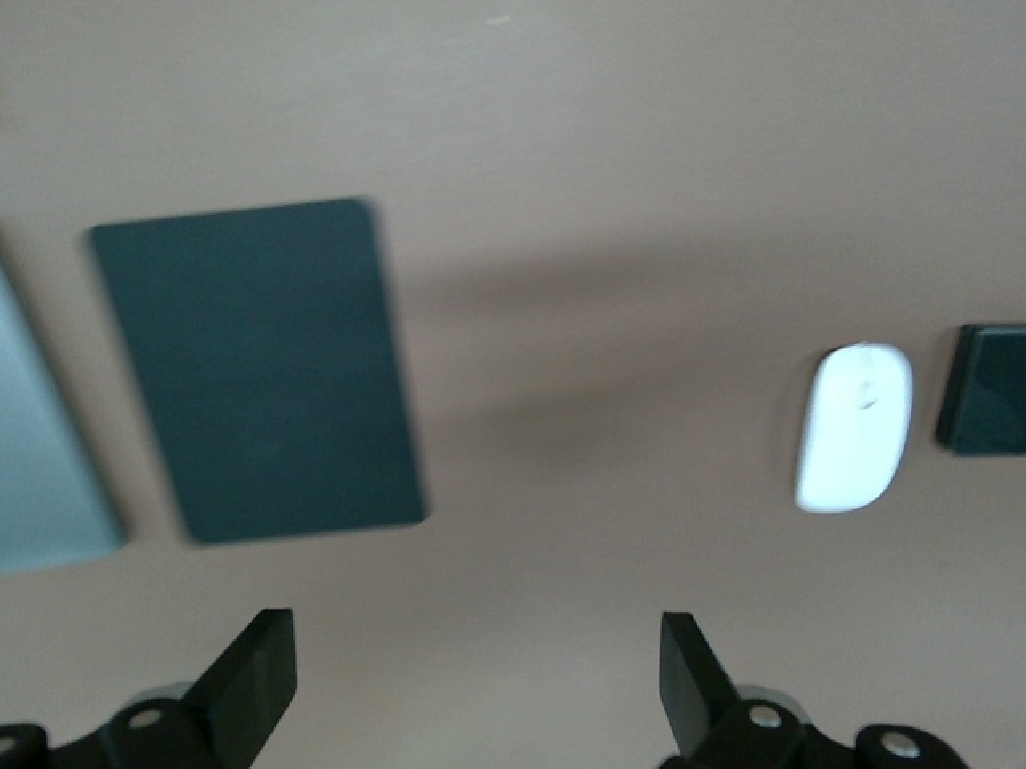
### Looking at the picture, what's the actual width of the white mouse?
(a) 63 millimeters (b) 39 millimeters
(a)

